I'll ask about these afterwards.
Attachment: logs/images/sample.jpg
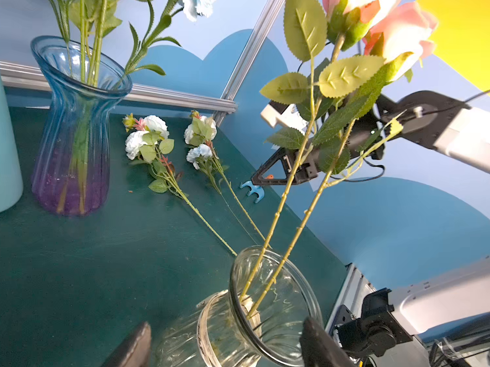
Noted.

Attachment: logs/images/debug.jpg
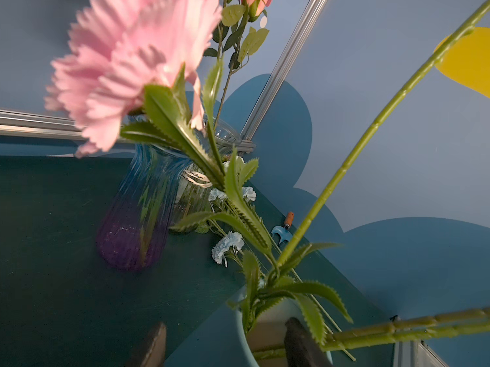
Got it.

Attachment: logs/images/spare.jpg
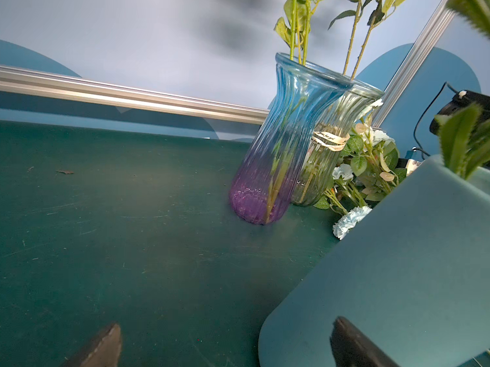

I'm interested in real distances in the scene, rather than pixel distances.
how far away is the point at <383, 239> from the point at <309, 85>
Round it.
7 inches
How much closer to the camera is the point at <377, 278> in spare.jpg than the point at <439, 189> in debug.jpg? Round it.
18 inches
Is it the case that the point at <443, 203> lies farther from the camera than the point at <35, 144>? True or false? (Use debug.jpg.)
True
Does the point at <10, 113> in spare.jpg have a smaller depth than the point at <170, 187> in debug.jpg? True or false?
False
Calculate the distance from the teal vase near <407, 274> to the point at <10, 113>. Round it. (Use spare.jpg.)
23 inches
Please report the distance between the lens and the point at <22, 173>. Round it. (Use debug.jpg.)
13 inches
